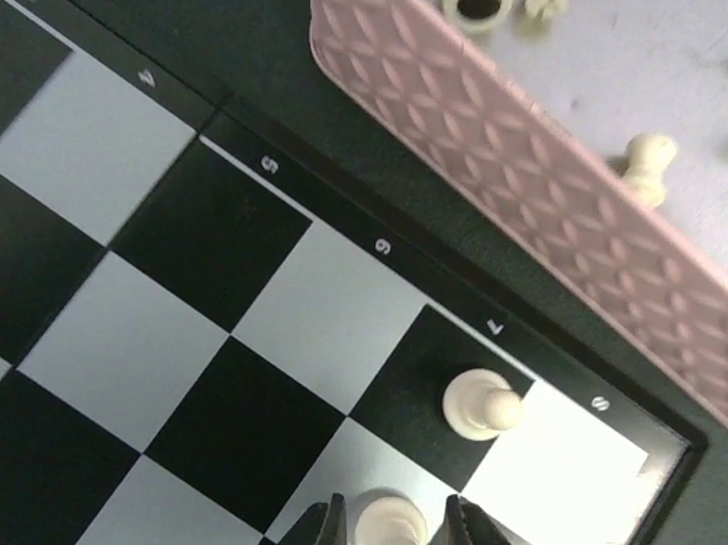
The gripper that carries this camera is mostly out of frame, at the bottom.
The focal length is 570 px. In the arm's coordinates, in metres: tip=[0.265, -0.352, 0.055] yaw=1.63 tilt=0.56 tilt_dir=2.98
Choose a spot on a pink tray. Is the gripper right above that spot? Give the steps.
Pink tray: pixel (383, 44)
Where the gripper would land: (380, 501)
Error right in the image ≈ -0.002 m
Error up in the image ≈ 0.093 m
Image right, in the arm's axes = (cos(yaw), sin(yaw)) = (cos(1.63), sin(1.63)) = (-0.059, 0.998)
Image up, in the arm's axes = (-sin(yaw), cos(yaw)) = (-0.998, -0.059)
Move = error right * image right + error up * image up = -0.002 * (-0.059, 0.998) + 0.093 * (-0.998, -0.059) = (-0.093, -0.007) m
Goal = tip + move = (0.265, -0.352) + (-0.093, -0.007) = (0.172, -0.359) m
Length of the move = sqrt((-0.093)^2 + (-0.007)^2) = 0.093 m
Lined up (within 0.02 m)? 0.093 >= 0.02, so no
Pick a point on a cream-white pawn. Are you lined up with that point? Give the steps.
Cream-white pawn: pixel (483, 406)
Where the gripper would land: (380, 501)
Error right in the image ≈ 0.018 m
Error up in the image ≈ 0.021 m
Image right, in the arm's axes = (cos(yaw), sin(yaw)) = (cos(1.63), sin(1.63)) = (-0.059, 0.998)
Image up, in the arm's axes = (-sin(yaw), cos(yaw)) = (-0.998, -0.059)
Move = error right * image right + error up * image up = 0.018 * (-0.059, 0.998) + 0.021 * (-0.998, -0.059) = (-0.022, 0.017) m
Goal = tip + move = (0.265, -0.352) + (-0.022, 0.017) = (0.243, -0.335) m
Length of the move = sqrt((-0.022)^2 + 0.017^2) = 0.028 m
Lined up (within 0.02 m)? 0.028 >= 0.02, so no
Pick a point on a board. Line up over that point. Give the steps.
Board: pixel (193, 337)
Where the gripper would land: (380, 501)
Error right in the image ≈ -0.041 m
Error up in the image ≈ 0.035 m
Image right, in the arm's axes = (cos(yaw), sin(yaw)) = (cos(1.63), sin(1.63)) = (-0.059, 0.998)
Image up, in the arm's axes = (-sin(yaw), cos(yaw)) = (-0.998, -0.059)
Move = error right * image right + error up * image up = -0.041 * (-0.059, 0.998) + 0.035 * (-0.998, -0.059) = (-0.033, -0.043) m
Goal = tip + move = (0.265, -0.352) + (-0.033, -0.043) = (0.232, -0.395) m
Length of the move = sqrt((-0.033)^2 + (-0.043)^2) = 0.054 m
Lined up already (within 0.02 m)? 0.054 >= 0.02, so no
